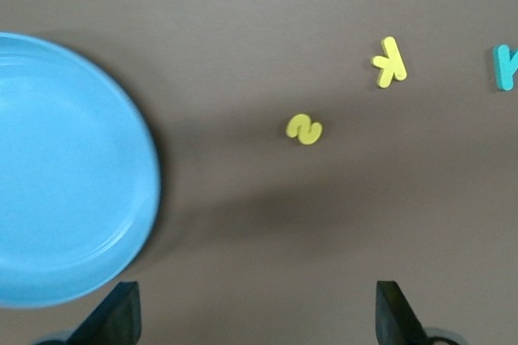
The gripper-frame move from the fingertips to the blue plate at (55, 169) is sixteen centimetres to the left, three centimetres up and thirteen centimetres forward.
